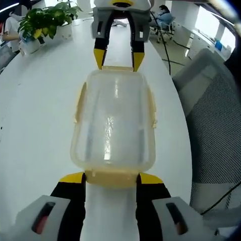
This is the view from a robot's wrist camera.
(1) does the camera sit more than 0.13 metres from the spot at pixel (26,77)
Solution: Yes
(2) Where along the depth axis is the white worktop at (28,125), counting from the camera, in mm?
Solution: 214 millimetres
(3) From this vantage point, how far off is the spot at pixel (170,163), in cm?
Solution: 19.2 centimetres
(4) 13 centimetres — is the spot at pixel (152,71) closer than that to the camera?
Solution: No
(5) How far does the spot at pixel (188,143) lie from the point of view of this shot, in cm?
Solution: 21.2 centimetres
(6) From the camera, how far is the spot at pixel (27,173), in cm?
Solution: 15.9 centimetres
